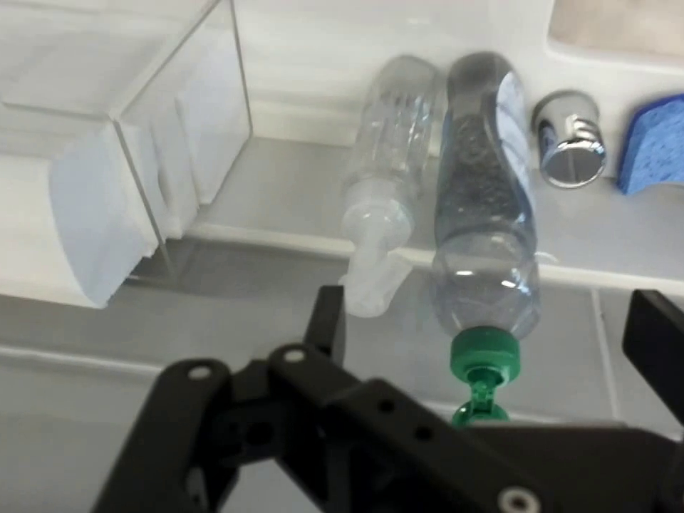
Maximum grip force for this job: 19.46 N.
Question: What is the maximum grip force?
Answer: The maximum grip force is 19.46 N.

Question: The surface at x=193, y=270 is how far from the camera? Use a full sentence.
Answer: The surface at x=193, y=270 appears at a camera distance of 0.345 metres.

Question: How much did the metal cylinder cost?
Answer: The photo can't show what the metal cylinder cost.

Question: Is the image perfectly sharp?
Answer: No, the image looks somewhat soft and blurry.

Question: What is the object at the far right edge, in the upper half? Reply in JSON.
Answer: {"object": "blue sponge"}

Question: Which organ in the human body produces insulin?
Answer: The pancreas

